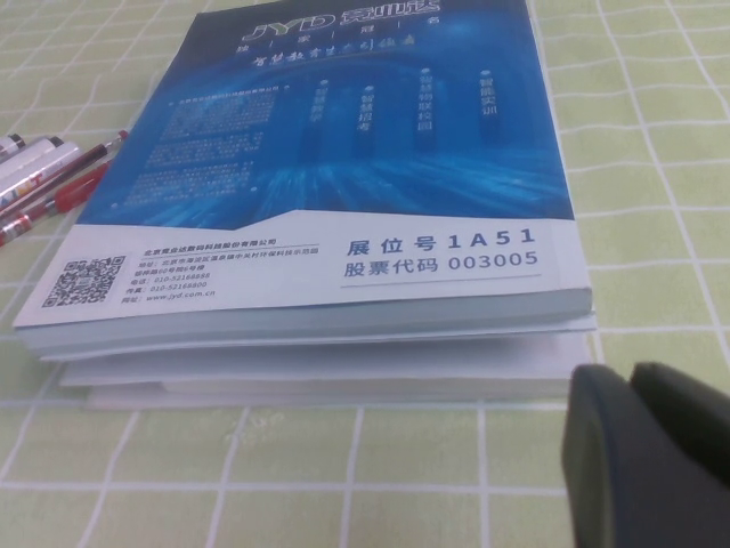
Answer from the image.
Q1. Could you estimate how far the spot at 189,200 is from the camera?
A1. 30.9cm

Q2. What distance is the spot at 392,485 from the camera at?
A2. 23.9cm

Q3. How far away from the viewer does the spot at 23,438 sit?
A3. 28.3cm

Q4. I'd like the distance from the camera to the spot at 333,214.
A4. 28.0cm

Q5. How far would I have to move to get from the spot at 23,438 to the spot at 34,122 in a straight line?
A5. 28.3cm

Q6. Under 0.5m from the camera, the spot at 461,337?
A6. yes

